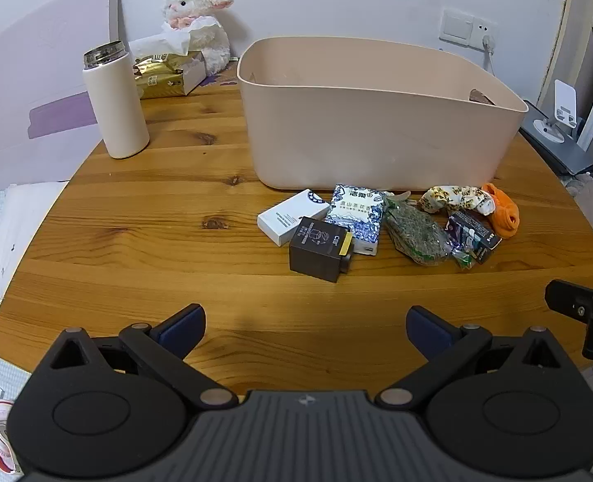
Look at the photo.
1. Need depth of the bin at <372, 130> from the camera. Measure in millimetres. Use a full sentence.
The bin at <372, 130> lies at roughly 236 millimetres from the camera.
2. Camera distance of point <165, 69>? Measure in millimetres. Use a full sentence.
Measured from the camera, point <165, 69> is 460 millimetres away.
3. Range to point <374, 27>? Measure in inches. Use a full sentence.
Point <374, 27> appears at a camera distance of 22.7 inches.
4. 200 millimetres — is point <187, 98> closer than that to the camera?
No
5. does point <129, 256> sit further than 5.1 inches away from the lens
Yes
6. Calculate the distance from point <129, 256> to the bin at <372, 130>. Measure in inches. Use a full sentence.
The distance separating point <129, 256> and the bin at <372, 130> is roughly 9.5 inches.
